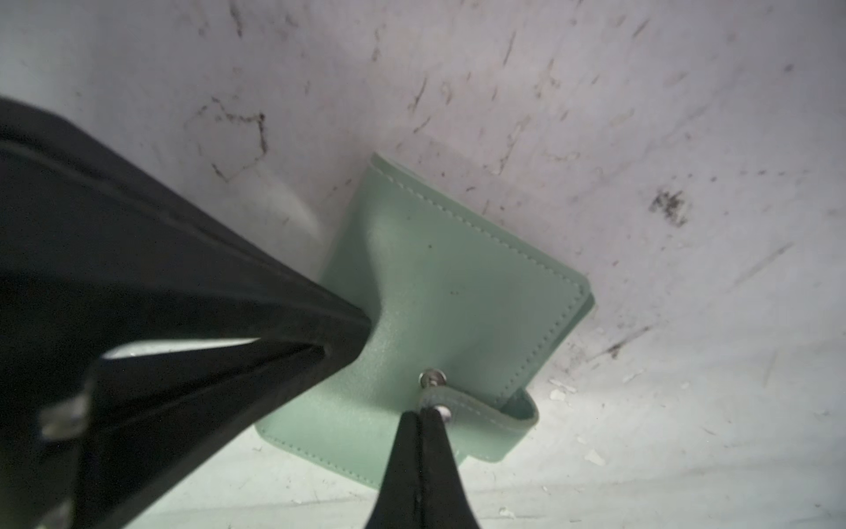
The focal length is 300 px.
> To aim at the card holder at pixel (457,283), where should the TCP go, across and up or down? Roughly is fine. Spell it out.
One centimetre right, four centimetres up.
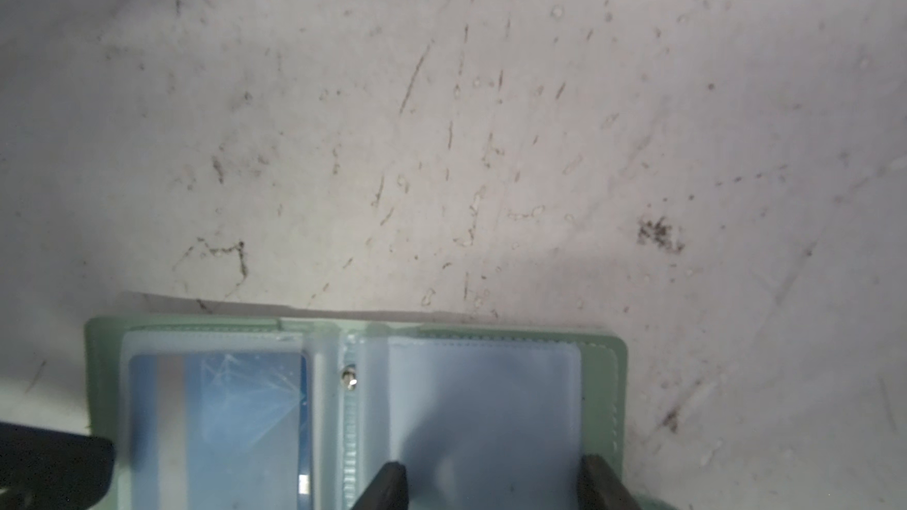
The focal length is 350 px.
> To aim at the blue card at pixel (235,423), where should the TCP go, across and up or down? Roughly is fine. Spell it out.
Eight centimetres left, zero centimetres up.
